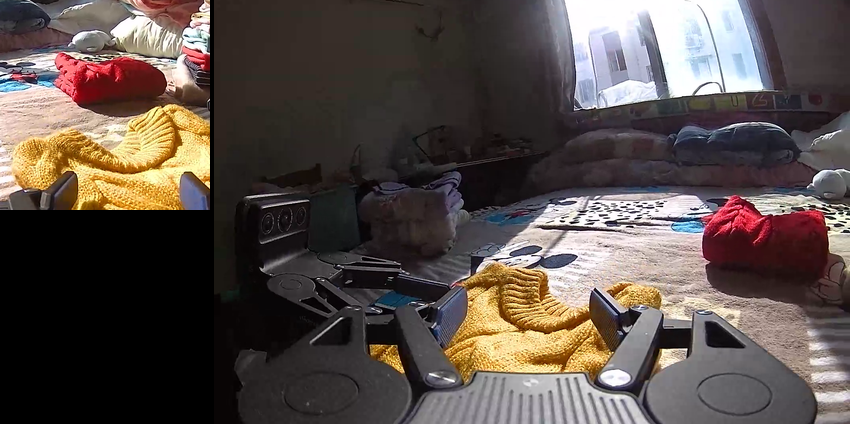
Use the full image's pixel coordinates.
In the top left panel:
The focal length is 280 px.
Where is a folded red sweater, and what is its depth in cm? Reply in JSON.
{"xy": [110, 77], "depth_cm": 50.6}
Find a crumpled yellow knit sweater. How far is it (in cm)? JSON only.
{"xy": [157, 172], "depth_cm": 20.2}
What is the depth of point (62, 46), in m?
1.21
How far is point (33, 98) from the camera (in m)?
0.50
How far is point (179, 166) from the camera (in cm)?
21.5
